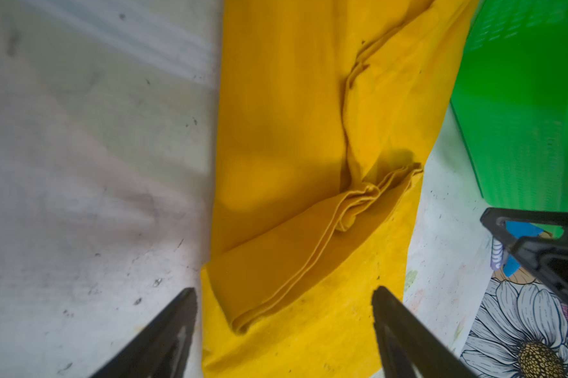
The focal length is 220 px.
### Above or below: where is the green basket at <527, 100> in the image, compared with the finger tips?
The green basket at <527, 100> appears above the finger tips in the image.

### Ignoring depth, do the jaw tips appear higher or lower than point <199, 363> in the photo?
In the photo, the jaw tips appear higher than point <199, 363>.

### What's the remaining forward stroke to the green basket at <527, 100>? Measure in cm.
11.9 centimetres.

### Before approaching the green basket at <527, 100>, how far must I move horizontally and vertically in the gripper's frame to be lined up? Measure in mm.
Move the gripper 197 millimetres to the right and 61 millimetres up.

